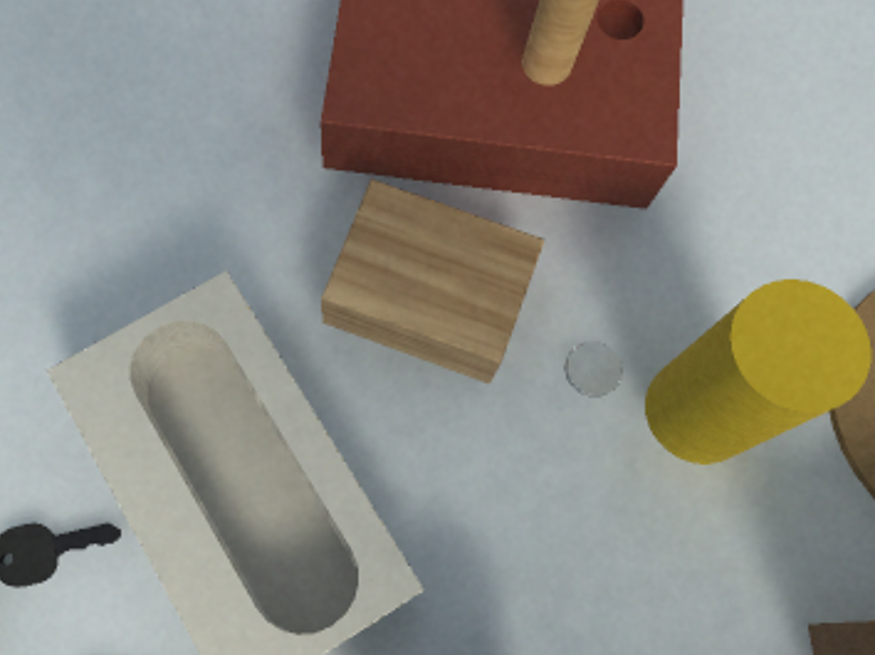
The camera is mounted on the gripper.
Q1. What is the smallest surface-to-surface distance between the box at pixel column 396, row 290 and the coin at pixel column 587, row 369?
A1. ~2.2 centimetres

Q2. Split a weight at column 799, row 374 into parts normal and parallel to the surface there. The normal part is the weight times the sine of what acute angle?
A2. ~90°

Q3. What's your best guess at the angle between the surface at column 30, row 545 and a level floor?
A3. ~0°

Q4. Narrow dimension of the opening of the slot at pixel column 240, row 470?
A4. ~3.2 centimetres

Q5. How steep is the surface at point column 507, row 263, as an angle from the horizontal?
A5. ~0°

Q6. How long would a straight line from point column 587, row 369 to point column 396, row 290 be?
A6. ~7.4 centimetres

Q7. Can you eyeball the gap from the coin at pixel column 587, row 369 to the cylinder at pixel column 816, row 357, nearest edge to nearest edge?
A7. ~1.0 centimetres

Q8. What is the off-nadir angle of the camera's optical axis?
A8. ~20°

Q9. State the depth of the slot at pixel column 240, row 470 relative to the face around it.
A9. ~2.8 centimetres

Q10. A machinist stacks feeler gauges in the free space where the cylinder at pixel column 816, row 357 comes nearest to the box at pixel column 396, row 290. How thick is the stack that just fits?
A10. ~5.2 centimetres

